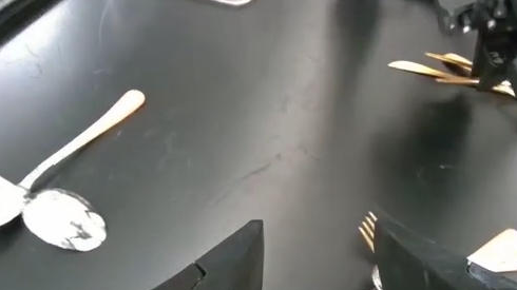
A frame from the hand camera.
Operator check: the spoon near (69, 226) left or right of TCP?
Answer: left
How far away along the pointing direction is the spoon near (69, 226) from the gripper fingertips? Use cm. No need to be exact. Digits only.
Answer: 15
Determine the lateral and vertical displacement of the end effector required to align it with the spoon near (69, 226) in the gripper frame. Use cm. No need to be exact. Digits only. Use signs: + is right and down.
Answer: [-19, 8]
